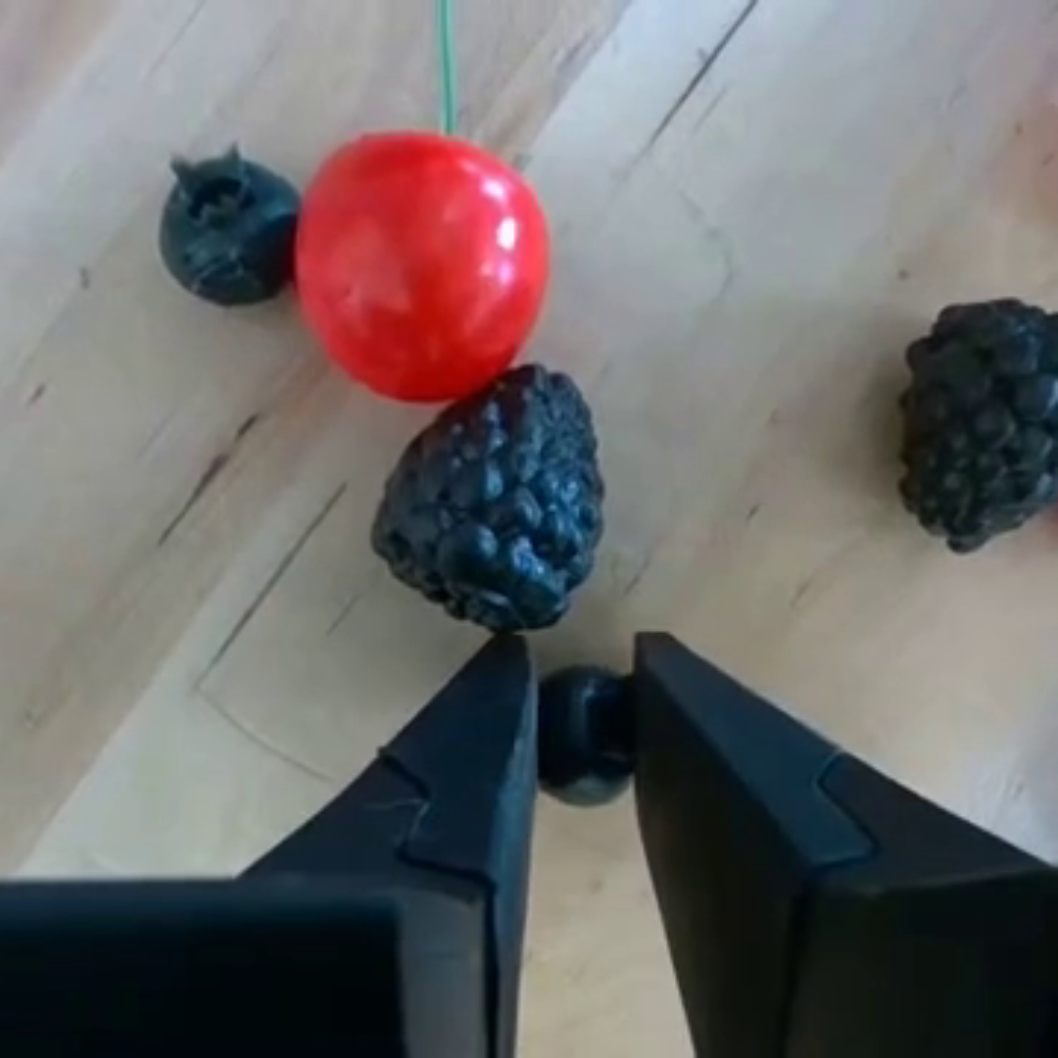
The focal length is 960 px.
A curtain is raised over the photo from its bottom edge. Which of the blackberry or the red cherry seen at (421, 263) gets covered first? the blackberry
Cutting away the image from the bottom up, is the blackberry gone before the red cherry seen at (421, 263)? yes
